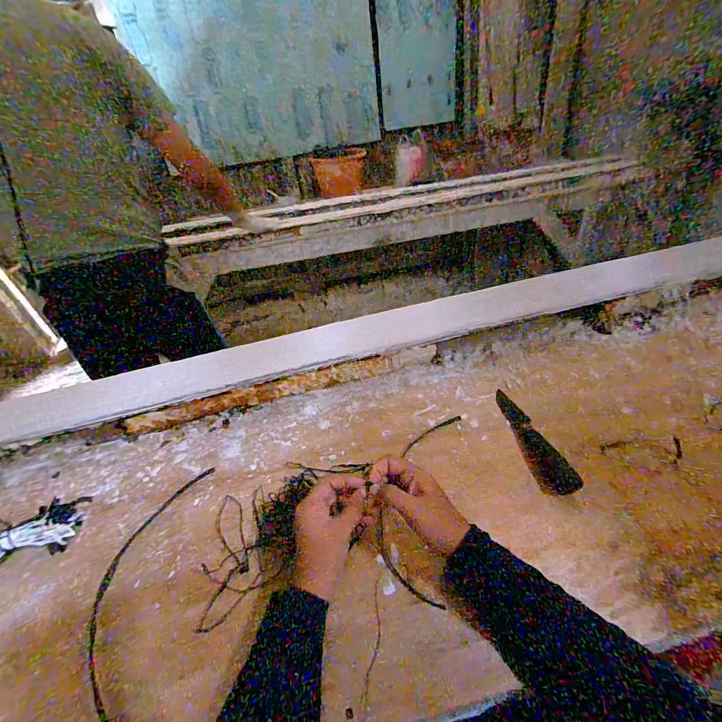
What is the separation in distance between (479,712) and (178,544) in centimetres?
37.5

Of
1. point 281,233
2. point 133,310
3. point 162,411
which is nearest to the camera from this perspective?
point 162,411

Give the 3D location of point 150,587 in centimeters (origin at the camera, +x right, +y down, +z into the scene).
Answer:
(-24.6, 26.5, 42.0)

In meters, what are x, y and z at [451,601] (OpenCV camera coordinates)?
(0.095, 0.252, 0.374)

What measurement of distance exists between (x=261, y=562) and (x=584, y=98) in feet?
2.453

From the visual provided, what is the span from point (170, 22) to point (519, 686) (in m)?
2.467

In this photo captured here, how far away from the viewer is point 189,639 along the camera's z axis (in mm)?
375

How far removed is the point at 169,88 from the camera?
5.922ft

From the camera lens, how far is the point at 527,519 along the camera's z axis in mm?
443

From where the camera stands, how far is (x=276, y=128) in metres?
2.041

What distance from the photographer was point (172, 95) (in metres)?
1.824

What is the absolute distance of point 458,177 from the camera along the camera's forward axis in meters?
1.447

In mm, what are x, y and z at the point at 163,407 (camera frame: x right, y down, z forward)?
(-327, 77, 596)

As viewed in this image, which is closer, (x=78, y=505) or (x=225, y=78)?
(x=78, y=505)

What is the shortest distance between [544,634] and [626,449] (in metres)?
0.228

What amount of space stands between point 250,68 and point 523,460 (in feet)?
7.450

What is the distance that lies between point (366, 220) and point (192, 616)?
137.4 centimetres

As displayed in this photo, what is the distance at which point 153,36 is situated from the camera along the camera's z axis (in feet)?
5.436

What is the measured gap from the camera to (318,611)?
38.2 centimetres

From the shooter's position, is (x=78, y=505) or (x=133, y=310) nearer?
(x=78, y=505)

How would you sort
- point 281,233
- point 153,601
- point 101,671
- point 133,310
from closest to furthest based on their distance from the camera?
point 101,671 < point 153,601 < point 133,310 < point 281,233

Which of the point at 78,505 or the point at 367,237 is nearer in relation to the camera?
the point at 78,505

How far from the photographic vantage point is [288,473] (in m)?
0.522
